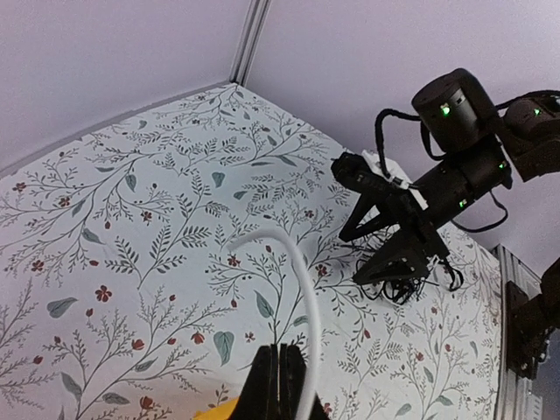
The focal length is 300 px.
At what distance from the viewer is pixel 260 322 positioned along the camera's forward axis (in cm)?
28.0

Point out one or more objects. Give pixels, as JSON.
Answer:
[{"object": "white cable", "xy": [310, 294]}]

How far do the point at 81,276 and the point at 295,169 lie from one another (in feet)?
1.121

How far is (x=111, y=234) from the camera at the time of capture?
0.289 m

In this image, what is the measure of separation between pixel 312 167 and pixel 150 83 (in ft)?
1.074

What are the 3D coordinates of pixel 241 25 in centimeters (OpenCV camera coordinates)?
(-7.9, -39.9, 57.7)

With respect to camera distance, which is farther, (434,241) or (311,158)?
(311,158)

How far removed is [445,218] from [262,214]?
22.0cm

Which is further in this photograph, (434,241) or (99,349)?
(434,241)

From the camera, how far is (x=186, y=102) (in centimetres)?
51.7

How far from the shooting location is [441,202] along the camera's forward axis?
10.42 inches

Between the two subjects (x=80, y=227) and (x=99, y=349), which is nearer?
(x=99, y=349)

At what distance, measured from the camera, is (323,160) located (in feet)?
1.704

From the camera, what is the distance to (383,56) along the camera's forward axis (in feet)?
1.651

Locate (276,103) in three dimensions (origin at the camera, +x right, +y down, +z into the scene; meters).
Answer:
(-0.001, -0.242, 0.679)

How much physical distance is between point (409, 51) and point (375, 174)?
1.256 ft

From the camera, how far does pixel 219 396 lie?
0.711 ft

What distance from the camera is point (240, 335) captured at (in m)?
0.264
